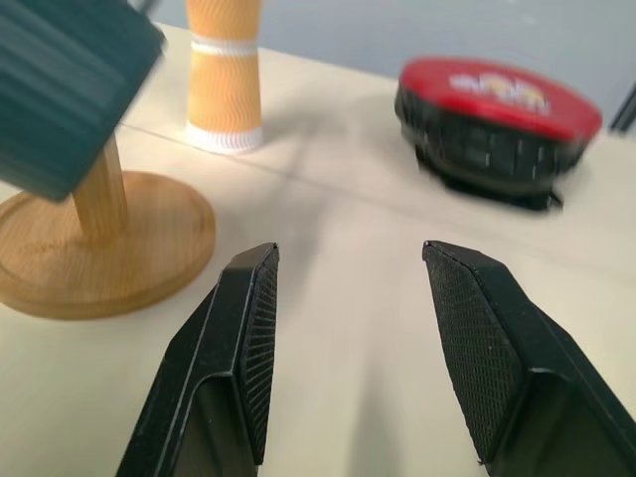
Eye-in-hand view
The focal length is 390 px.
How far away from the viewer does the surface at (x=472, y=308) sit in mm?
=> 72mm
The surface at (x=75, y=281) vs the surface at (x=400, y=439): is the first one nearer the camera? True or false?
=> False
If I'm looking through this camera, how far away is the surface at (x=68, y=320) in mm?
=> 197mm
